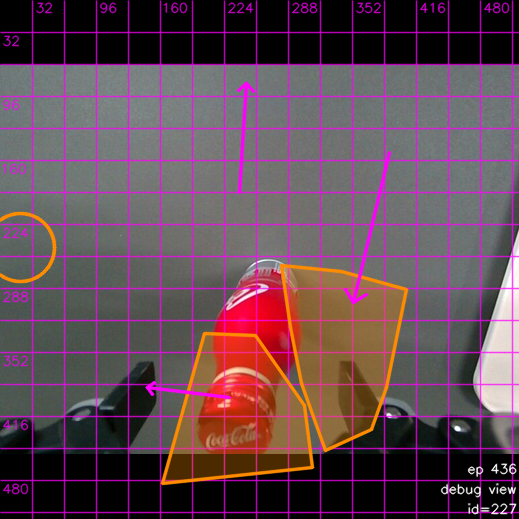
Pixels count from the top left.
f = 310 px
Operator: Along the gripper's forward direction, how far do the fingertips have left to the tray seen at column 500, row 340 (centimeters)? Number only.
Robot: 12.6
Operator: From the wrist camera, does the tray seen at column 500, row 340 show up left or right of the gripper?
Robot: right
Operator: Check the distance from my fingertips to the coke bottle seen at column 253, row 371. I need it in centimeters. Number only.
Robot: 2.4
